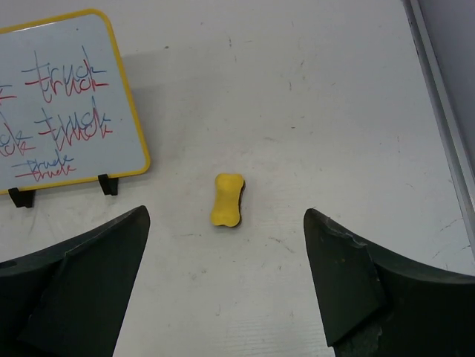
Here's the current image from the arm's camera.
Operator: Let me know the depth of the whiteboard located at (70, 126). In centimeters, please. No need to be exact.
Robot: 40 centimeters.
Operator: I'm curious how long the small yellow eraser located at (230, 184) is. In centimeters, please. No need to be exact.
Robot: 7 centimeters, roughly.
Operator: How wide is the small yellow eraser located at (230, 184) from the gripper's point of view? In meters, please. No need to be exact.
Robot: That'd be about 0.03 meters.
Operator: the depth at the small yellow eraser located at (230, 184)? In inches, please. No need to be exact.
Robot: I'd estimate 16 inches.
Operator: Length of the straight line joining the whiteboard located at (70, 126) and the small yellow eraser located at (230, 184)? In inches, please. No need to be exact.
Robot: Around 9 inches.
